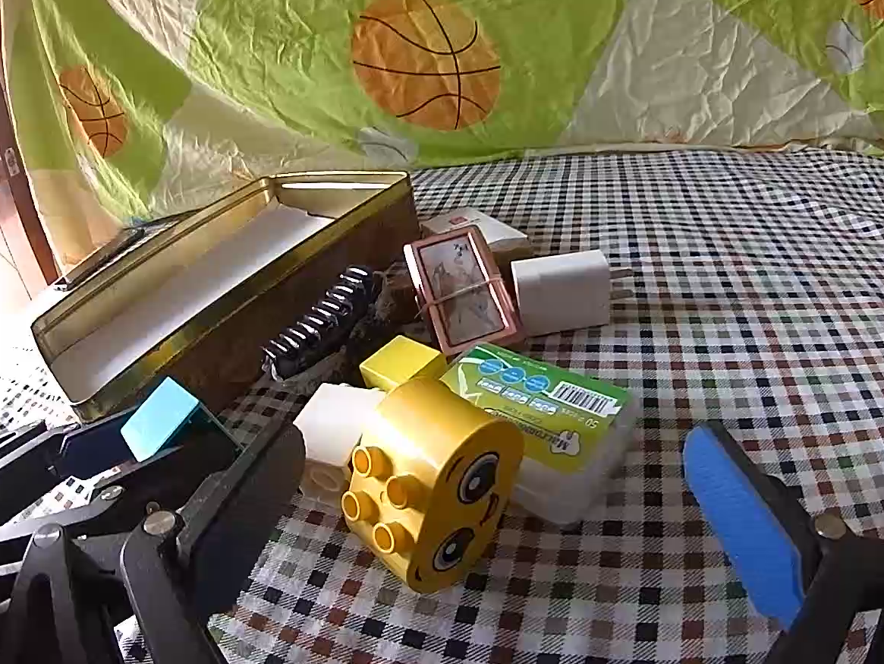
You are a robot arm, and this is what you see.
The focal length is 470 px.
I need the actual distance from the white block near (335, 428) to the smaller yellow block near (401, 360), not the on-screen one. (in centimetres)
4.4cm

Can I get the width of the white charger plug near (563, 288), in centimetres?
4.7cm

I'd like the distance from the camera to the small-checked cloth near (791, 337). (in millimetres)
204mm

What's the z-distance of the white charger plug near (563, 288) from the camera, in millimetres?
222mm

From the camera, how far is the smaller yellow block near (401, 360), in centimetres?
18.9cm

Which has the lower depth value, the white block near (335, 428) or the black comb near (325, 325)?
the white block

